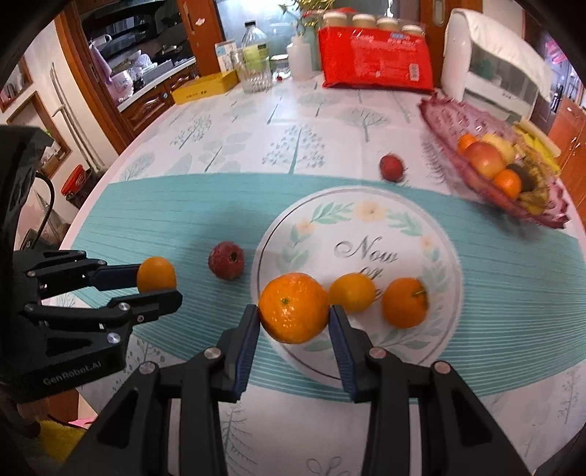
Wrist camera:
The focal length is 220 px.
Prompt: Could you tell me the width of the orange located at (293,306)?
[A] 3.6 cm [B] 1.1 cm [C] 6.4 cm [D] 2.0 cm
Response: A

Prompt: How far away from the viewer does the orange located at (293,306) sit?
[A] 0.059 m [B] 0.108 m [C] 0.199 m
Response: B

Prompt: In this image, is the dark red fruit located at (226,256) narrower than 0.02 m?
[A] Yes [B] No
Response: B

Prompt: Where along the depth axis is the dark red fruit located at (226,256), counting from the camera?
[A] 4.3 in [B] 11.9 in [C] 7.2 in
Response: C

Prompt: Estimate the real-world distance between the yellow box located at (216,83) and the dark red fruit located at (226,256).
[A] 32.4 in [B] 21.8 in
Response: B

